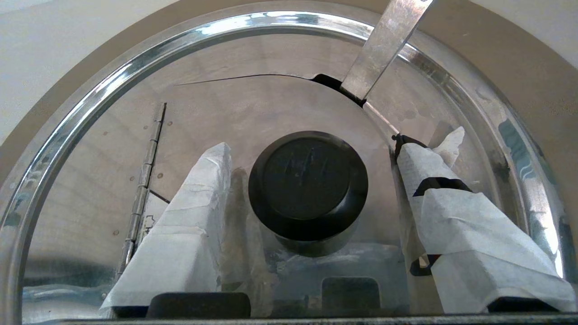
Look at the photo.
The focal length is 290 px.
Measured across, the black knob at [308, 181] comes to 4 centimeters.
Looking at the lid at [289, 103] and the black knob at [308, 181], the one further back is the lid.
